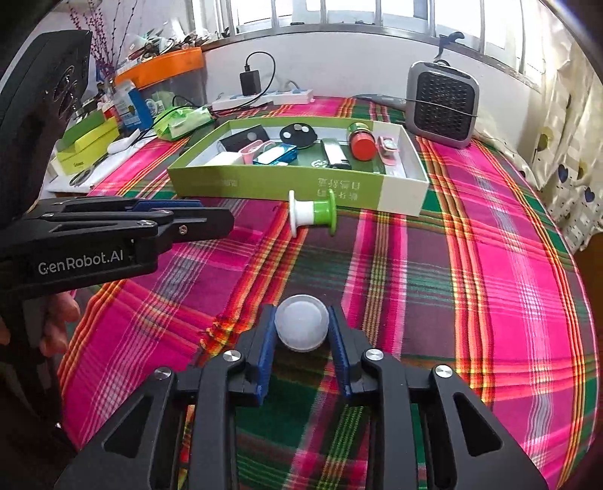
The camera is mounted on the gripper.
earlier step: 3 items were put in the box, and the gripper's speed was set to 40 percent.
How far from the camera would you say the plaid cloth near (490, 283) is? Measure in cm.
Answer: 12.8 centimeters
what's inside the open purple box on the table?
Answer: the box is green and white, not purple; it holds small odds and ends.
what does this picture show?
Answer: a gripper's jaws are around a small white round object above a table with a colourful plaid cloth, with a box of odds and ends further back.
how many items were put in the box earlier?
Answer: 3 items were put in the box.
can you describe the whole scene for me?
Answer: a table by a window is covered with a bright plaid cloth, and a black gripper reaches in from the bottom with a white round object between its jaws. an open box of small items sits towards the back, with a green and white spool-like object in front of it and a dark speaker-like device to its right. another gripper marked generalist robotics comes in from the left, with someone's fingers just below it.
